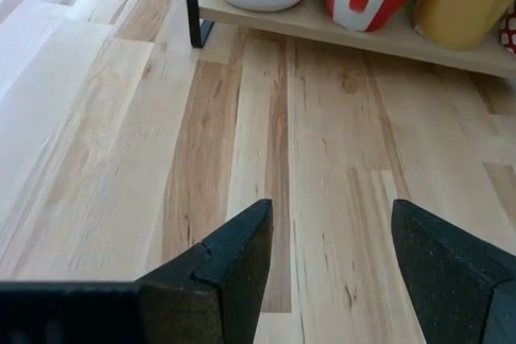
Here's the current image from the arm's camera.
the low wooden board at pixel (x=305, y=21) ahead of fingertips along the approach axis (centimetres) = 25.8
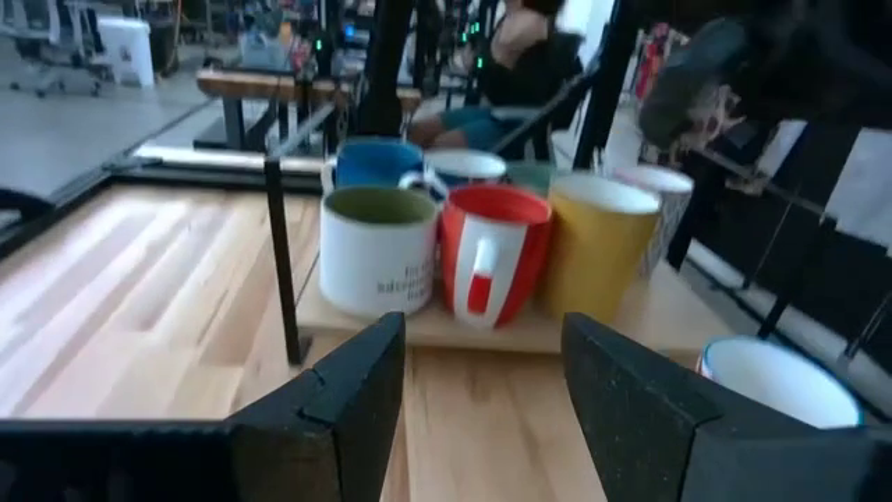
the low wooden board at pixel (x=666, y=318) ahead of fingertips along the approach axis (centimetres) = 29.6
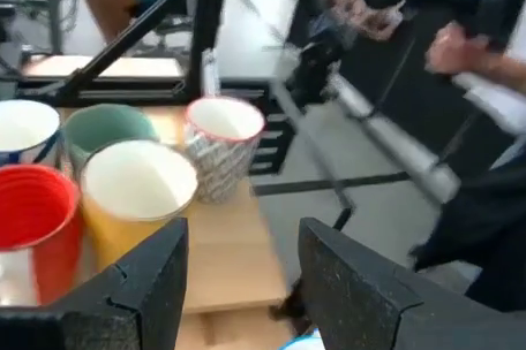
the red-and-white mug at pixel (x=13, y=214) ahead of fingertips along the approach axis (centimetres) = 17.6
